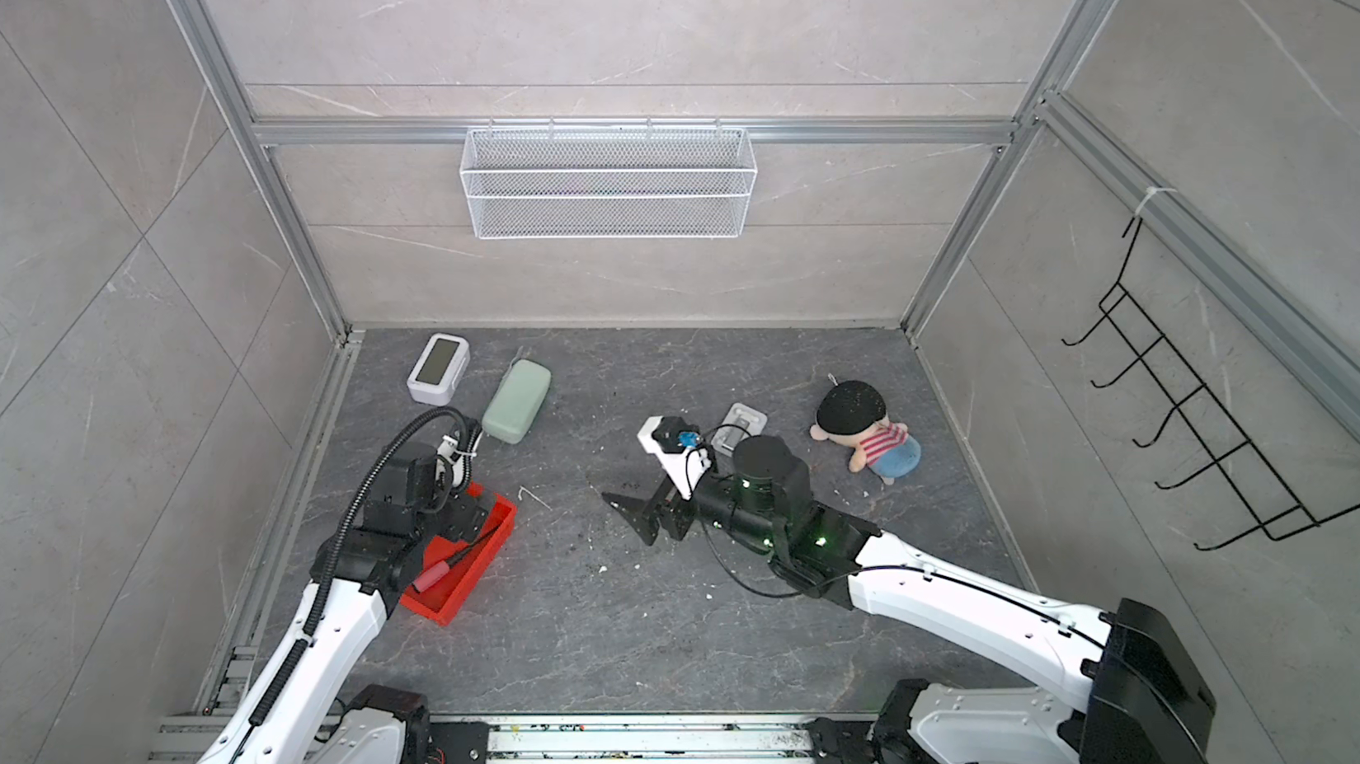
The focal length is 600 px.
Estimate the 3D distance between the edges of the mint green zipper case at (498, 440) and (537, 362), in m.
0.177
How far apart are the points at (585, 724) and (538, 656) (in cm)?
10.5
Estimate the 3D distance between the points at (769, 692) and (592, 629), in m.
0.249
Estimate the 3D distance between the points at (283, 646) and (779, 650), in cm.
63.9
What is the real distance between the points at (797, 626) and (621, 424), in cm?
42.7
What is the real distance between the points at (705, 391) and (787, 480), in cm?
57.8
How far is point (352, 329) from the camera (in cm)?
126.3
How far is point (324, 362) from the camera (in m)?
1.245
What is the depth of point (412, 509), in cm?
59.9
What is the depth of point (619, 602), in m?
0.877
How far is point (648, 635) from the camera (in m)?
0.849
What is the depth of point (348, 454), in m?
1.048
